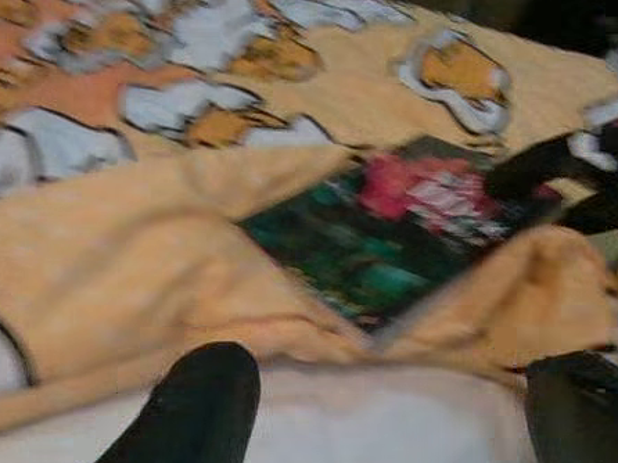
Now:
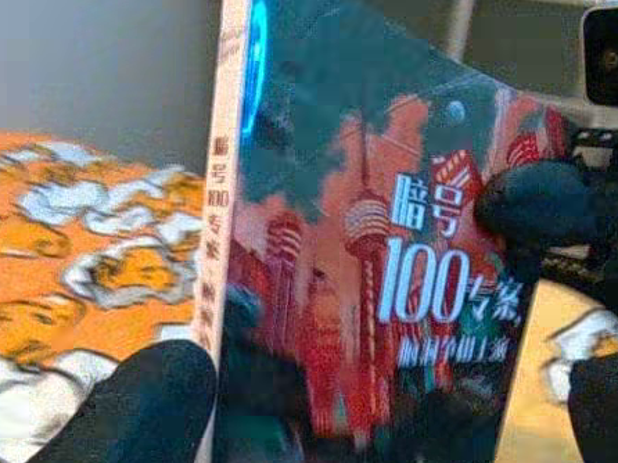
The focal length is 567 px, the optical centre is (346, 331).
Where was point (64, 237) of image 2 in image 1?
[29, 4]
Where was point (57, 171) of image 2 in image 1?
out of view
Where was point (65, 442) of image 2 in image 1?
on the gripper
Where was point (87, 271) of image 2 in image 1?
[54, 36]
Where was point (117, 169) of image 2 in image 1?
out of view
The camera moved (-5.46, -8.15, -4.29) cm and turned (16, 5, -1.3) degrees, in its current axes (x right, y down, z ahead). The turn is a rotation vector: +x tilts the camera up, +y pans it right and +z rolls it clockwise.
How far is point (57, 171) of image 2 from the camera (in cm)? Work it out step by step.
In image 1: out of view, so can't triangulate
Depth ≈ 99.1 cm
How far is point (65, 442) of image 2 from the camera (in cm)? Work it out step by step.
In image 1: it moves with the camera, so can't triangulate
Depth ≈ 6.8 cm
